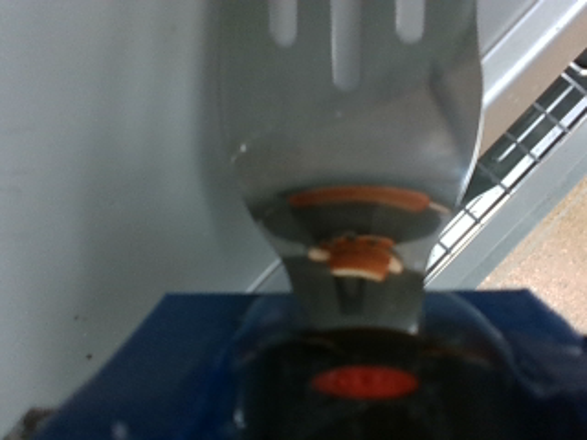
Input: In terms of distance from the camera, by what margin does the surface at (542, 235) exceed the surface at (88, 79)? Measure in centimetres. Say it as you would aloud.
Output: twenty-two centimetres
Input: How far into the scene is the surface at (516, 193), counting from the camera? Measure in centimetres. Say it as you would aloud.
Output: thirty centimetres
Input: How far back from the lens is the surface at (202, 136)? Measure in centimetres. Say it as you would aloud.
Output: fourteen centimetres
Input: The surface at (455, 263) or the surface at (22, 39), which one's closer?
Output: the surface at (22, 39)
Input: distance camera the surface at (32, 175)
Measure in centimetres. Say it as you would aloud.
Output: fourteen centimetres
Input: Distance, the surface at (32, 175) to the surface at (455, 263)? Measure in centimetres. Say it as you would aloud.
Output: twenty-two centimetres
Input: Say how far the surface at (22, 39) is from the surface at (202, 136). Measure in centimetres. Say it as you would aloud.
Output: five centimetres
